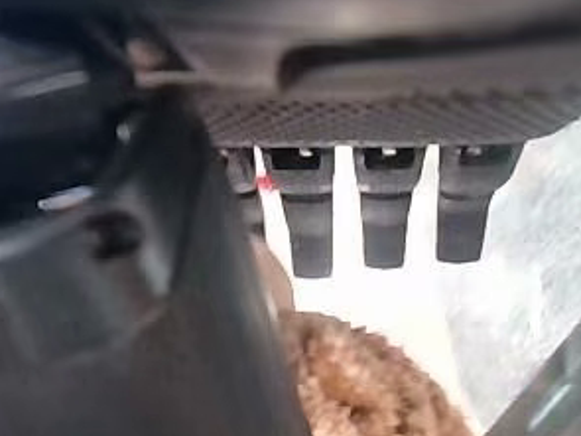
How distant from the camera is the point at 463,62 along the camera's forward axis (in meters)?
0.058

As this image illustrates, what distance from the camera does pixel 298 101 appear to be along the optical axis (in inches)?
2.67

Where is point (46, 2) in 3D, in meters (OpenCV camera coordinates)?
(-0.021, -0.018, 0.056)

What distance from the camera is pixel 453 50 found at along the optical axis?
0.057 m

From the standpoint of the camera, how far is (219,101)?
0.068 metres

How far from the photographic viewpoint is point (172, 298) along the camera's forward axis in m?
0.063

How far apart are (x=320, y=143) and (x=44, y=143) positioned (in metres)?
0.035

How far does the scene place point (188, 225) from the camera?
0.210ft

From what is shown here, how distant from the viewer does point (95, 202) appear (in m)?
0.058

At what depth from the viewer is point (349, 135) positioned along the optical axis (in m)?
0.079

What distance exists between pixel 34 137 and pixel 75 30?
0.036 feet

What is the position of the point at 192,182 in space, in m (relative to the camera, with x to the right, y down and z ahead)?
(-0.011, -0.004, 0.066)

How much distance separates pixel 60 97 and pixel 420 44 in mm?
34

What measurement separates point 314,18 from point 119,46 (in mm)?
19

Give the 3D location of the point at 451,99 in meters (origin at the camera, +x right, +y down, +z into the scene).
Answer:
(0.018, -0.013, 0.067)

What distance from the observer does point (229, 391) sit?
2.77 inches

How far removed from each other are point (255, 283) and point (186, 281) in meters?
0.015
